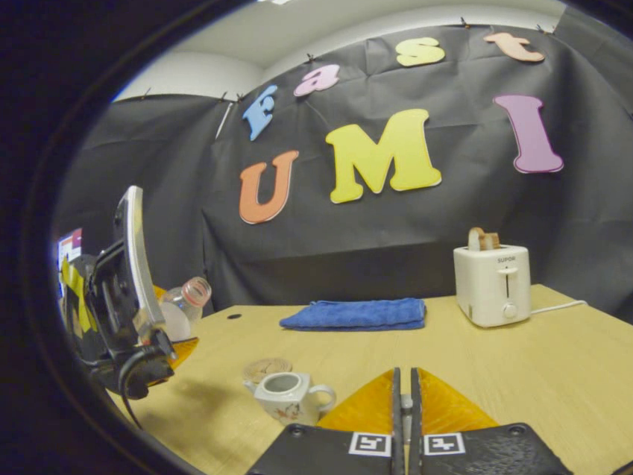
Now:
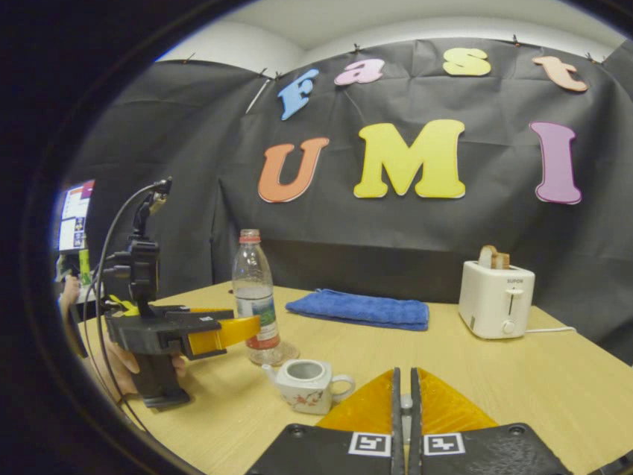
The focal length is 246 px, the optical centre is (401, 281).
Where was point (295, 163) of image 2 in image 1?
[270, 180]
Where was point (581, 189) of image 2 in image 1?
[562, 155]
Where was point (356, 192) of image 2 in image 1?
[333, 198]
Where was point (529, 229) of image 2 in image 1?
[516, 204]
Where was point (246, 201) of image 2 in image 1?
[230, 227]
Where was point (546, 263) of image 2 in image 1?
[543, 237]
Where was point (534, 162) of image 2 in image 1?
[506, 136]
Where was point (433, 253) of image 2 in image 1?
[422, 246]
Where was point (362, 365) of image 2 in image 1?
[356, 372]
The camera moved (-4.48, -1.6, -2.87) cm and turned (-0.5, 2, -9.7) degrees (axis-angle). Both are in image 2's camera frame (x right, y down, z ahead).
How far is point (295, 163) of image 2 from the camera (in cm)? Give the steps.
In image 1: (270, 180)
Lens distortion: too large to triangulate
Depth by eye ≈ 81.8 cm
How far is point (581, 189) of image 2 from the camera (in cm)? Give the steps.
In image 1: (562, 155)
Lens distortion: too large to triangulate
Depth by eye ≈ 57.7 cm
